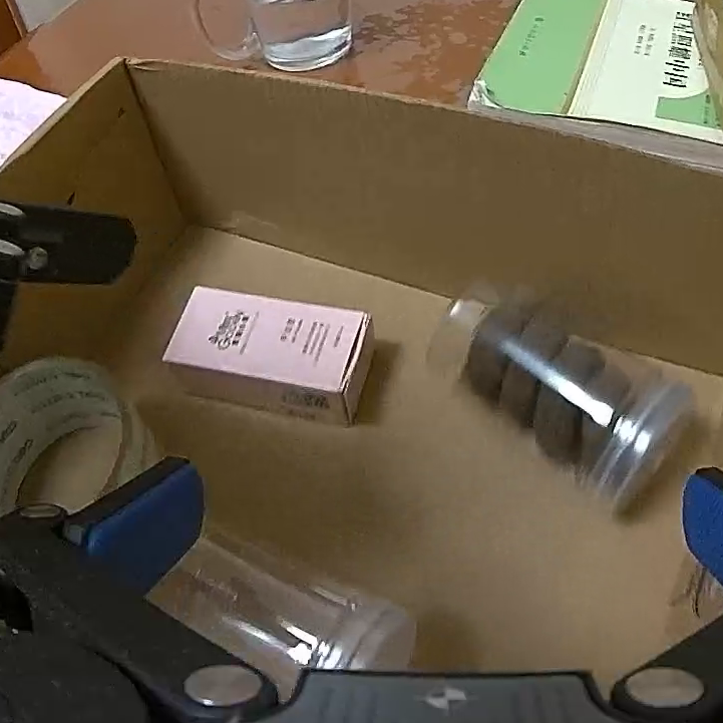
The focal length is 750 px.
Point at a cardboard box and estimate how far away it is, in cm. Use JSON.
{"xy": [279, 186], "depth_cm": 31.7}
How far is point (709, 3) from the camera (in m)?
0.367
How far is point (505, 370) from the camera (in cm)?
26.8
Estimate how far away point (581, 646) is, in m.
0.233
